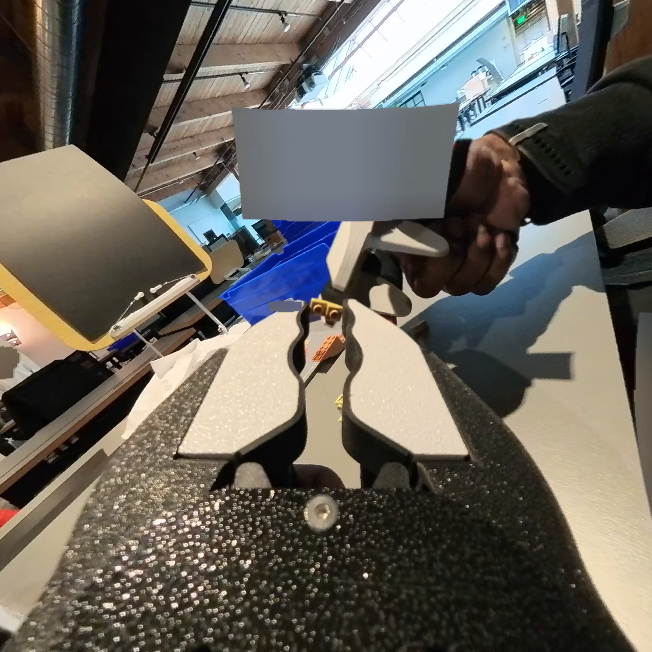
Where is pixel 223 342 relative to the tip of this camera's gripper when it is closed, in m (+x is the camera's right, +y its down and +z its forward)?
(-0.201, 0.043, 0.399)

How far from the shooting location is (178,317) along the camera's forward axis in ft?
7.777

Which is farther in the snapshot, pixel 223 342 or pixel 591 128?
pixel 223 342

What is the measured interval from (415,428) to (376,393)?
0.014 m

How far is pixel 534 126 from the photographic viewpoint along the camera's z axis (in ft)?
0.652

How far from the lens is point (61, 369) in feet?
7.281

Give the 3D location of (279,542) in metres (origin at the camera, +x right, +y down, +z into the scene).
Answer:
(-0.008, 0.036, 0.045)

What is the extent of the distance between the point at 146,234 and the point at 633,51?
1.778 metres

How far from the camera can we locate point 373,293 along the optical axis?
189 mm

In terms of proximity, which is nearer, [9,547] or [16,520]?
[9,547]

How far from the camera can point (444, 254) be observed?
5.87 inches

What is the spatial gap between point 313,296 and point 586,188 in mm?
332

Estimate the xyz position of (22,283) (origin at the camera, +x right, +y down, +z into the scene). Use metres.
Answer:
(-0.568, -0.080, 0.512)

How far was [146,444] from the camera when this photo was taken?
0.210 feet

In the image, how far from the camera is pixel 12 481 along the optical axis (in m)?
1.168

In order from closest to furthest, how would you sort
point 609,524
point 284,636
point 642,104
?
1. point 284,636
2. point 609,524
3. point 642,104

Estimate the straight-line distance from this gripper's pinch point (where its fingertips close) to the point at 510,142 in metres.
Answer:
0.193

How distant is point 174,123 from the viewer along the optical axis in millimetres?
4635

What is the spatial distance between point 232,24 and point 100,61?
2.464 m

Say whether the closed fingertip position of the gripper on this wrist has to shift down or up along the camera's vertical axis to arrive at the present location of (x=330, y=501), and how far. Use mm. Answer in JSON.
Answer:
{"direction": "down", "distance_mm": 43}

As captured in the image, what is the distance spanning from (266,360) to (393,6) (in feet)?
23.988

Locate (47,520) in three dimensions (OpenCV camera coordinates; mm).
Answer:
(-396, 277, 389)

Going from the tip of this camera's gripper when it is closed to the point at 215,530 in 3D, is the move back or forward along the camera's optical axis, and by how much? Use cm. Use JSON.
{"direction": "back", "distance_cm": 9.6}

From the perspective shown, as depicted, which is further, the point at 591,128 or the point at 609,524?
the point at 591,128

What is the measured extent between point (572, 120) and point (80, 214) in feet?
2.679

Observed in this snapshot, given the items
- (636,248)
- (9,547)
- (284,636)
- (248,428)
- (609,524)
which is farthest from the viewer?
(9,547)

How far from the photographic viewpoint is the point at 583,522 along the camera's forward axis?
11.1 cm
